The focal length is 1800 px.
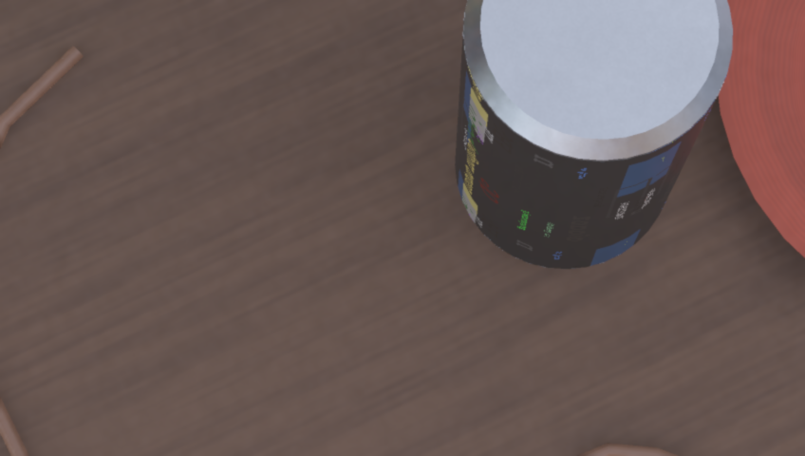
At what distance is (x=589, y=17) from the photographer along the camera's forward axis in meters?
0.439

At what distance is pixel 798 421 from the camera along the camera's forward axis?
0.536 metres

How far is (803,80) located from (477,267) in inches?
4.57

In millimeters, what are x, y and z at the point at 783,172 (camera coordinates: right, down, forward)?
(115, -17, 542)

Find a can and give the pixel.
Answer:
(582, 118)

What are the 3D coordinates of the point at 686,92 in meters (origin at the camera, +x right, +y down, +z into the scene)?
(0.068, -0.033, 0.434)

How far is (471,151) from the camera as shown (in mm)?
491

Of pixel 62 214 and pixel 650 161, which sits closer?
pixel 650 161

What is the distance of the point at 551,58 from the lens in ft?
1.431

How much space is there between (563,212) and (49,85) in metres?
0.177

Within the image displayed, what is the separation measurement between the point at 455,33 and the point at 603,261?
0.287 ft

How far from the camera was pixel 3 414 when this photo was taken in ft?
1.753

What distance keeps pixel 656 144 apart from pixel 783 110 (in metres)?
0.128

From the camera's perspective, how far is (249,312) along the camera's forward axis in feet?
1.791

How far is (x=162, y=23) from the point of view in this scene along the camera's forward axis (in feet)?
1.869

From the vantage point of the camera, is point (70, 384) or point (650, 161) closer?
point (650, 161)

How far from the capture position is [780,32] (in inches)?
21.85
